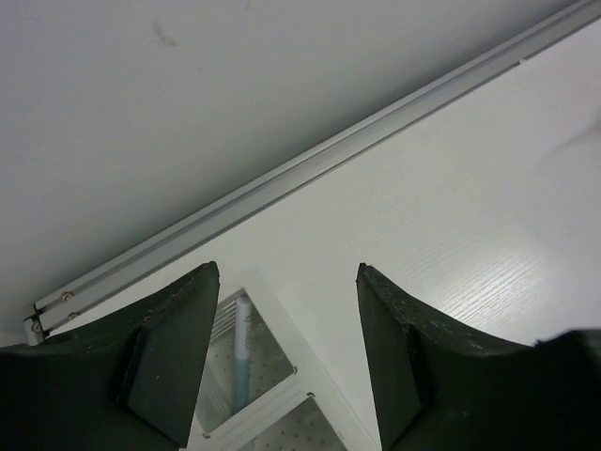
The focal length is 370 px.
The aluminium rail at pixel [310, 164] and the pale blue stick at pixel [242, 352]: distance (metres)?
The vector from the aluminium rail at pixel [310, 164] to the pale blue stick at pixel [242, 352] has a length of 0.270m.
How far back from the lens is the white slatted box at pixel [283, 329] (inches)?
Measured from the camera, the white slatted box at pixel [283, 329] is 10.7in away.
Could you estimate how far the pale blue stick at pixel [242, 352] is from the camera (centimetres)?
Looking through the camera, the pale blue stick at pixel [242, 352] is about 30.7cm away.
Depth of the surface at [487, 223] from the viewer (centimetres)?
The range from the camera to the surface at [487, 223] is 42.7cm.
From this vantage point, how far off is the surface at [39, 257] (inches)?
Along the camera's viewing axis, the surface at [39, 257] is 16.4in out.
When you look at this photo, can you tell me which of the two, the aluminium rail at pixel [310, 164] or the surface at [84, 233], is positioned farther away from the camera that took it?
Of the aluminium rail at pixel [310, 164] and the surface at [84, 233], the one farther from the camera is the aluminium rail at pixel [310, 164].
